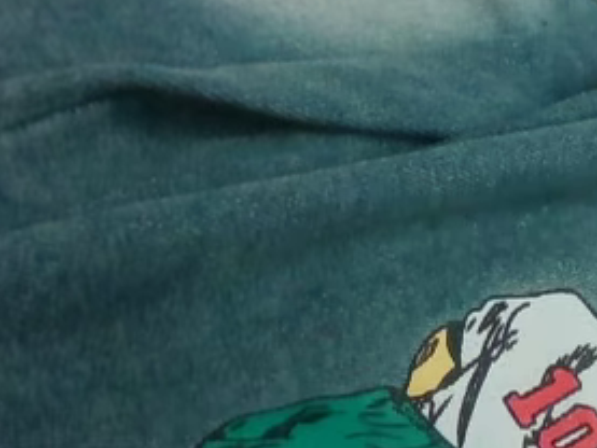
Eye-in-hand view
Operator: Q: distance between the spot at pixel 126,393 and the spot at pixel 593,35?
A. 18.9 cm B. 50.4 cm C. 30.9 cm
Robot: A.
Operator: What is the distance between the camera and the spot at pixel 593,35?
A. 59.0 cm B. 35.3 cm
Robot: B.
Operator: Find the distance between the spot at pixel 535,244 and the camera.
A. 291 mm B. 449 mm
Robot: A.
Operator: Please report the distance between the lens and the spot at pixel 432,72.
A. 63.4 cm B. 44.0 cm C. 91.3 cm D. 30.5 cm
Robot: D.
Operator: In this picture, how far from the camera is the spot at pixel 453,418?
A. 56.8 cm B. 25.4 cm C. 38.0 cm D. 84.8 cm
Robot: B.
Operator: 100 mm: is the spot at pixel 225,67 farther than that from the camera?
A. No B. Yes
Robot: B.
